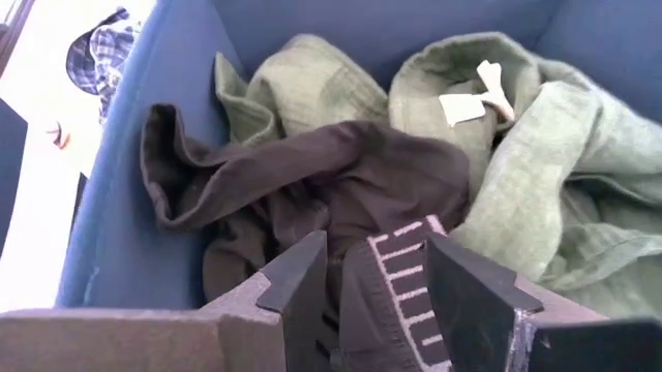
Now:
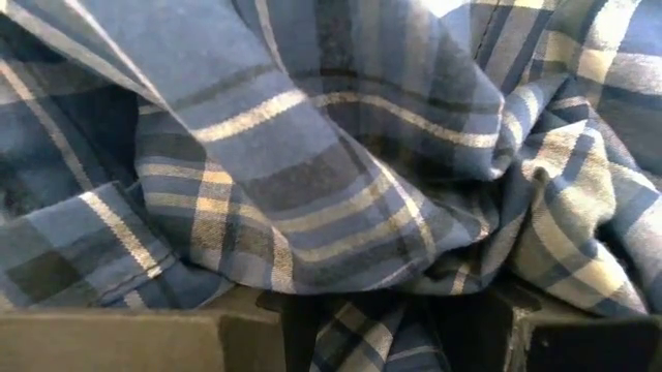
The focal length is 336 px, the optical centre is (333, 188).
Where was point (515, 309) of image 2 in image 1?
on the gripper
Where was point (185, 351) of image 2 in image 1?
on the gripper
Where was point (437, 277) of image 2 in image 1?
on the gripper
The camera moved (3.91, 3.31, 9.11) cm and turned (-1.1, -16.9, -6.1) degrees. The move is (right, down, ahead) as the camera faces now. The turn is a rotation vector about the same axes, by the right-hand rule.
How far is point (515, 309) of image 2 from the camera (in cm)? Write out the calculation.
In image 1: it moves with the camera, so can't triangulate
Estimated depth ≈ 5.6 cm
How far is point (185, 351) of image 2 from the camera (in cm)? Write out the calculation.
In image 1: it moves with the camera, so can't triangulate
Estimated depth ≈ 4.2 cm
